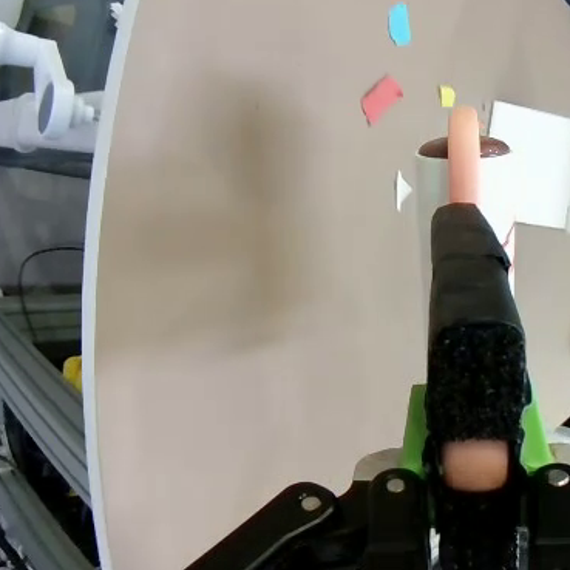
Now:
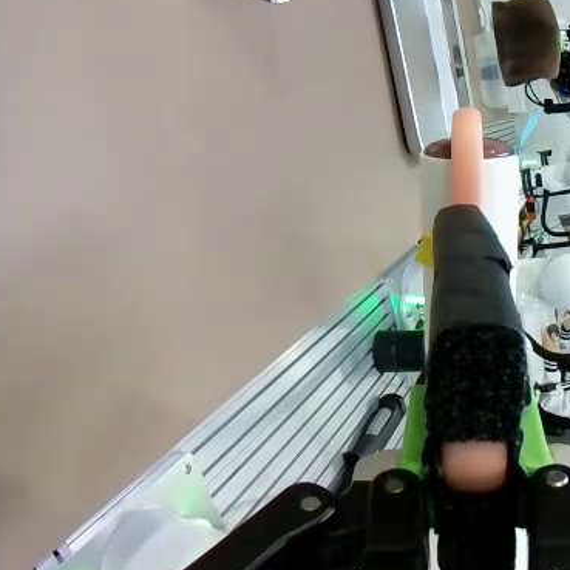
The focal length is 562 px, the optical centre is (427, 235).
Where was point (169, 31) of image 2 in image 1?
hidden
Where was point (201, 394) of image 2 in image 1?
hidden
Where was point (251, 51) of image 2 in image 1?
hidden
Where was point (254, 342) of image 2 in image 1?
hidden
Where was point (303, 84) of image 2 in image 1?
[526, 301]
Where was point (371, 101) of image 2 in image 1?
[568, 307]
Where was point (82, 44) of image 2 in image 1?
[384, 289]
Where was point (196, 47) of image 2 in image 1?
hidden
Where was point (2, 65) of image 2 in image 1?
[319, 315]
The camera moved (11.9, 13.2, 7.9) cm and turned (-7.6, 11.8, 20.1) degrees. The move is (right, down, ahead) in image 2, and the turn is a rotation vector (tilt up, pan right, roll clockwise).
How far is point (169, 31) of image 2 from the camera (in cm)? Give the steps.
In image 1: hidden, so can't triangulate
Depth: about 38.0 cm
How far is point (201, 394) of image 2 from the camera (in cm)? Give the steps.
In image 1: hidden, so can't triangulate
Depth: about 38.2 cm
